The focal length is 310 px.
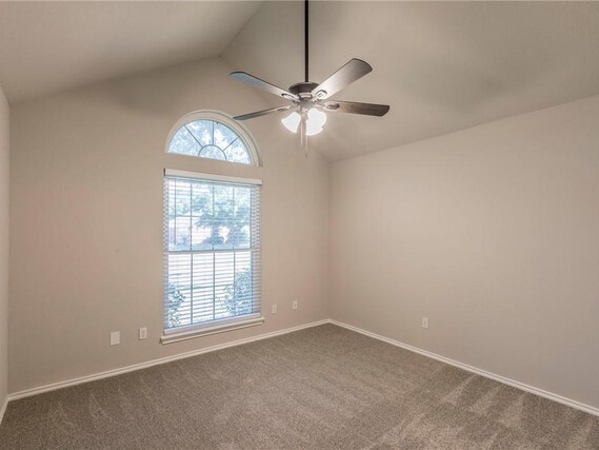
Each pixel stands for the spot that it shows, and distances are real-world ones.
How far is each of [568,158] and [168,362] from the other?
4.18 m

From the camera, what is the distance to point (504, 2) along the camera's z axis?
6.81 feet

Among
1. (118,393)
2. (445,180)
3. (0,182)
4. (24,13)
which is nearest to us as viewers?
(24,13)

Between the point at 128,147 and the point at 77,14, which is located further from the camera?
the point at 128,147

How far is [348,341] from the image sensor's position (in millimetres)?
3999

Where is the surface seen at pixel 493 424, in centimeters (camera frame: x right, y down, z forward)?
(142, 146, 233)

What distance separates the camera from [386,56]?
280cm

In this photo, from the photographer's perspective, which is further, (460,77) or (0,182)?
(460,77)

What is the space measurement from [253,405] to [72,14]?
2.85 metres

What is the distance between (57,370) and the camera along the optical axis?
276cm

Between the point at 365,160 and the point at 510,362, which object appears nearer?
the point at 510,362

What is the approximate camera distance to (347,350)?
12.2 ft

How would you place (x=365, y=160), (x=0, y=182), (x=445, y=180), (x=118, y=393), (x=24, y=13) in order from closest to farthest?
1. (x=24, y=13)
2. (x=0, y=182)
3. (x=118, y=393)
4. (x=445, y=180)
5. (x=365, y=160)

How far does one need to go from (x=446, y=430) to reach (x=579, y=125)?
2584 millimetres

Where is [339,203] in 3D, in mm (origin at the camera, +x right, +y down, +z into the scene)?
(594, -314, 4698)

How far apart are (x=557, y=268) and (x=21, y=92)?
4.57 metres

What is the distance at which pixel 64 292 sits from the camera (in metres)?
2.79

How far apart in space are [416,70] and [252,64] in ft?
6.17

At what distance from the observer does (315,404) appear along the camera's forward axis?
8.41 feet

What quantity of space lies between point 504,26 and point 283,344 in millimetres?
3697

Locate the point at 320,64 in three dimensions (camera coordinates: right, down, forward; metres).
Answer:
(0.21, -1.61, 3.16)

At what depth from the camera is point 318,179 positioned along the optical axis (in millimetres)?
4720

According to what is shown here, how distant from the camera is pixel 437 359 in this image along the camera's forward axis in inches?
137
